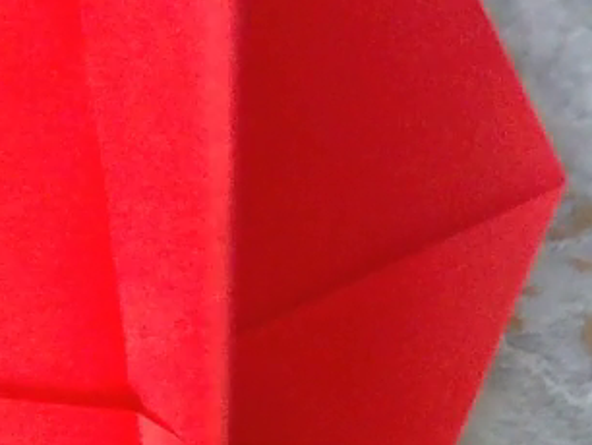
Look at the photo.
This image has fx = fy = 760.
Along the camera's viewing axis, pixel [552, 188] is 8.3 centimetres out.
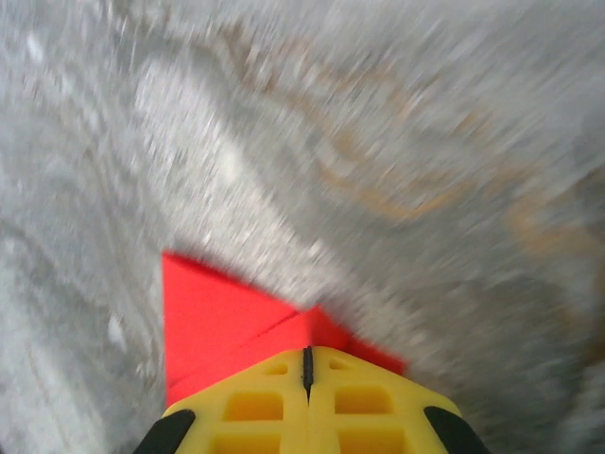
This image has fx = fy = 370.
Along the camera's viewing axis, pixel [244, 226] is 11.1 centimetres out.
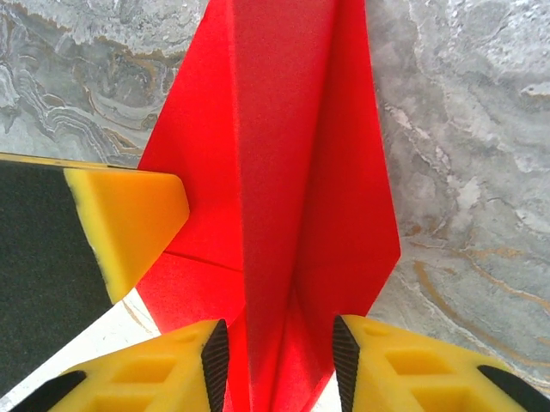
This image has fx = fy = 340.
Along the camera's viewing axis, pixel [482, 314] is 10.4 centimetres out.
